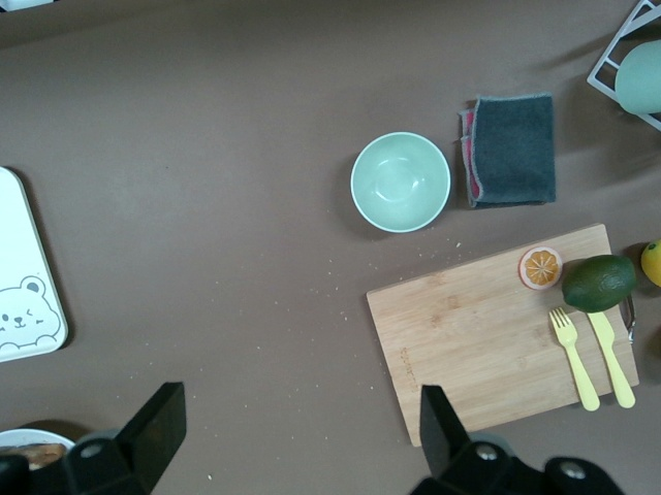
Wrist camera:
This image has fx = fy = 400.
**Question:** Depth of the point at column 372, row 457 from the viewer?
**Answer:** Roughly 23.3 in from the viewpoint.

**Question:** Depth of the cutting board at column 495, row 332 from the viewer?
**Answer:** Roughly 21.5 in from the viewpoint.

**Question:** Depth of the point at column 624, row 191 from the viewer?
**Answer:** Roughly 20.9 in from the viewpoint.

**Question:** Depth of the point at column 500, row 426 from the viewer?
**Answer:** Roughly 22.8 in from the viewpoint.

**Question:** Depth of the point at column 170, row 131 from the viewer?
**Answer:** Roughly 20.9 in from the viewpoint.

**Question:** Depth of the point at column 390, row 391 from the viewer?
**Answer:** Roughly 22.7 in from the viewpoint.

